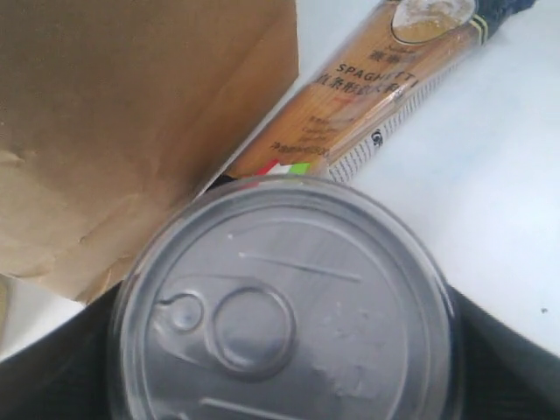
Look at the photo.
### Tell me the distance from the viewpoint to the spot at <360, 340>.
Approximately 3.1 inches

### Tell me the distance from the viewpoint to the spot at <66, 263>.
Approximately 7.8 inches

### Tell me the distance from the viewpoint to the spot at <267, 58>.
Approximately 9.7 inches

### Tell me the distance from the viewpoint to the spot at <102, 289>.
Approximately 9.6 inches

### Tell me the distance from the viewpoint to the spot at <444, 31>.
Approximately 10.9 inches

